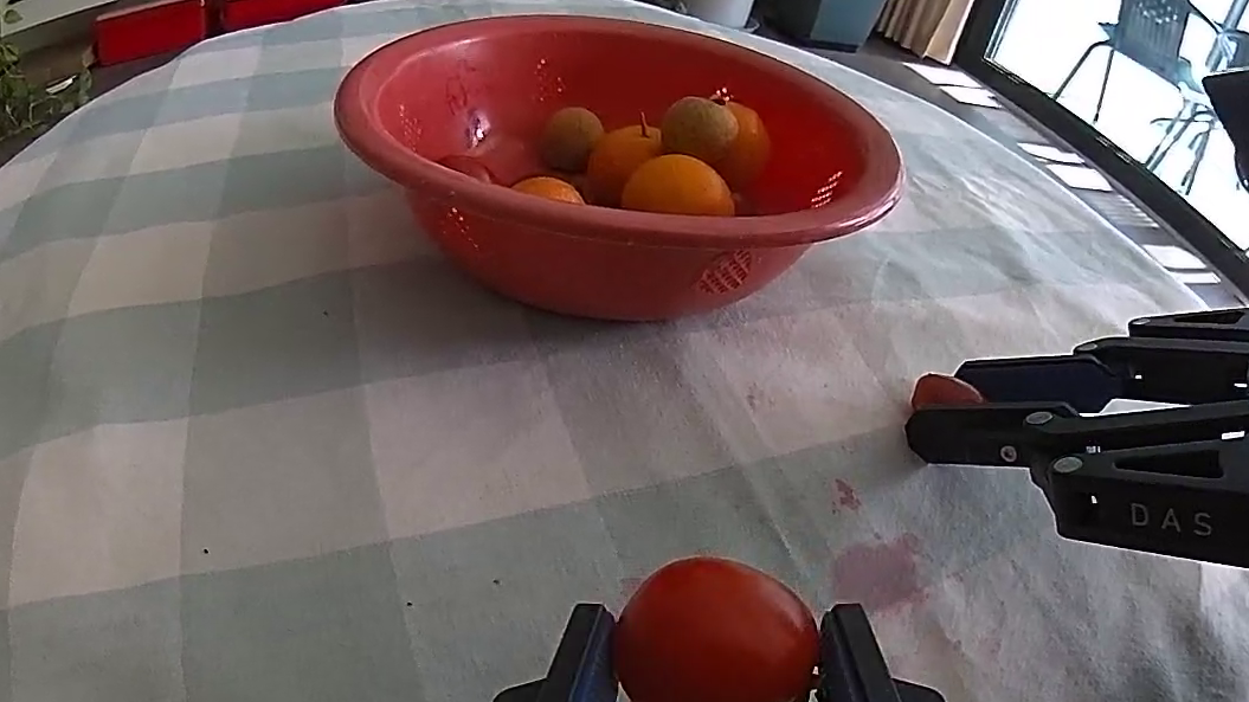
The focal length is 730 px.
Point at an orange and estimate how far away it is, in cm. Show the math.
Pixel: (682, 187)
Opposite edges: (627, 182), (727, 186)
Size in the image = √((727 − 627)² + (186 − 182)²) = 100 px
Actual size ≈ 3.4 cm
Depth = focal length × actual size ÷ size in the image = 730 × 3.4 ÷ 100 = 24.8 cm
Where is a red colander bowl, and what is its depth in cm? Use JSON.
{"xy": [478, 85], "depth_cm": 26.6}
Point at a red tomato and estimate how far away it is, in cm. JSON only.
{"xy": [932, 391], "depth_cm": 23.0}
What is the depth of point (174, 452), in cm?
15.6
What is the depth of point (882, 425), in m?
0.228
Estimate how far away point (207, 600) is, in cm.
13.5
